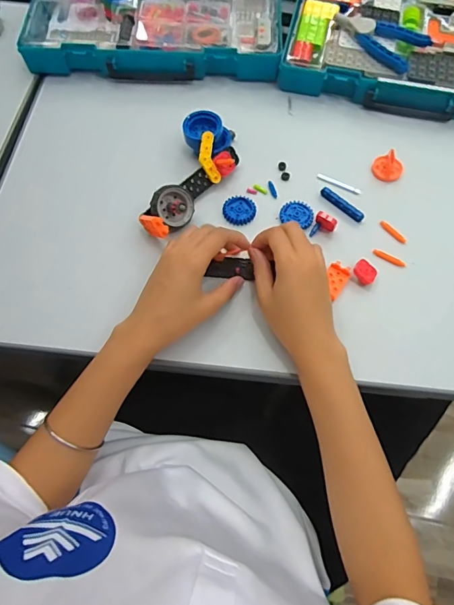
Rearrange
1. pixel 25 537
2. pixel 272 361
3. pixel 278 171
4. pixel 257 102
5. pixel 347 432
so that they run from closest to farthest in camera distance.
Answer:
pixel 25 537
pixel 347 432
pixel 272 361
pixel 278 171
pixel 257 102

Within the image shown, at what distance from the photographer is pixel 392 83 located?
55.1 centimetres

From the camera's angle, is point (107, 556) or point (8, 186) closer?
point (107, 556)

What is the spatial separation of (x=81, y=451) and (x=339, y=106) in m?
0.54

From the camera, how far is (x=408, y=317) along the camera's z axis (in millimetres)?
475

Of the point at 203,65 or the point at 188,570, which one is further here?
the point at 203,65

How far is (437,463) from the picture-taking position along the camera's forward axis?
99.5 cm

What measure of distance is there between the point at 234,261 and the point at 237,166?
13.9cm

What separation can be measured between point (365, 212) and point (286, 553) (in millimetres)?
391

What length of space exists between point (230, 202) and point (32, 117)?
313 mm

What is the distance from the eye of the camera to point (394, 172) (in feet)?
1.74

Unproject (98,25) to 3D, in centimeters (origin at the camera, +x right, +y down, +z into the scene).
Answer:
(-19.7, -42.3, 64.1)

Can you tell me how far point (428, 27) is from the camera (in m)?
0.59

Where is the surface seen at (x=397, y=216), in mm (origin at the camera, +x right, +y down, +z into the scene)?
(206, -104, 508)

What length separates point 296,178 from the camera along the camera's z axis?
53.5 centimetres

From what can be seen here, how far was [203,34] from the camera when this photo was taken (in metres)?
0.58

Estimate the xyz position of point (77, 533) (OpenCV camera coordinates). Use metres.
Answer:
(-0.092, 0.143, 0.259)

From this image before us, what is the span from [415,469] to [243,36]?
3.207ft

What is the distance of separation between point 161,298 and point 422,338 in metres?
0.29

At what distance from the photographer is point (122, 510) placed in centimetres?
30.1

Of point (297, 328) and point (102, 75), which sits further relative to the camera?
point (102, 75)

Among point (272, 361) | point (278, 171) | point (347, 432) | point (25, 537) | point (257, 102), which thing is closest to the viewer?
point (25, 537)

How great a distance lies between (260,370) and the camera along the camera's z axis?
17.20 inches
